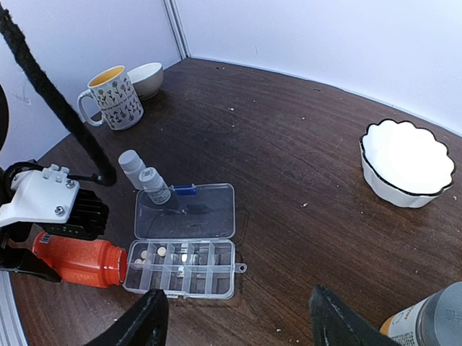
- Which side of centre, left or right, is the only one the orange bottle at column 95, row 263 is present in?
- left
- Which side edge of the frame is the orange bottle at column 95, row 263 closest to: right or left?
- left
